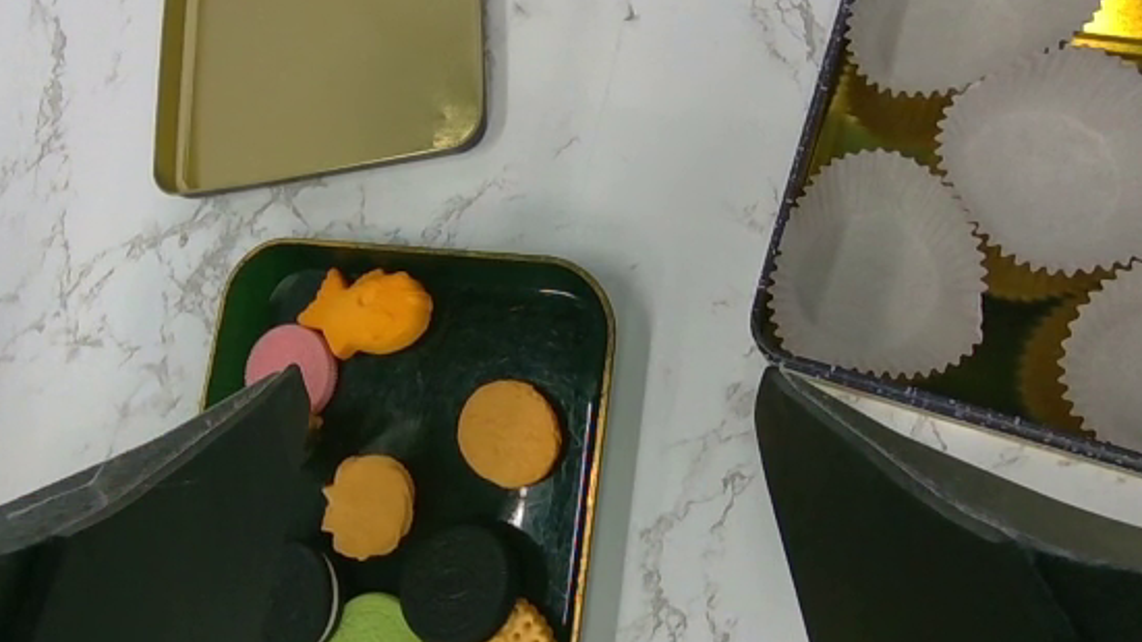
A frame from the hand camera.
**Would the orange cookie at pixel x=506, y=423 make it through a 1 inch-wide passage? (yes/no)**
No.

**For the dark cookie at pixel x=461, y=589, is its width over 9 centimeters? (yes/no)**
No.

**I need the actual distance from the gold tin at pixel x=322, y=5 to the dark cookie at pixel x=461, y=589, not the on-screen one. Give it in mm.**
~286 millimeters

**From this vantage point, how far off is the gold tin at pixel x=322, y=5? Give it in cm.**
It's roughly 40.6 centimeters from the lens.

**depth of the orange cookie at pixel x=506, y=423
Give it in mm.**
Estimated at 322 millimeters.

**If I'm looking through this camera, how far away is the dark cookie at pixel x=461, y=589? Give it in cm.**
The depth is 30.1 centimeters.

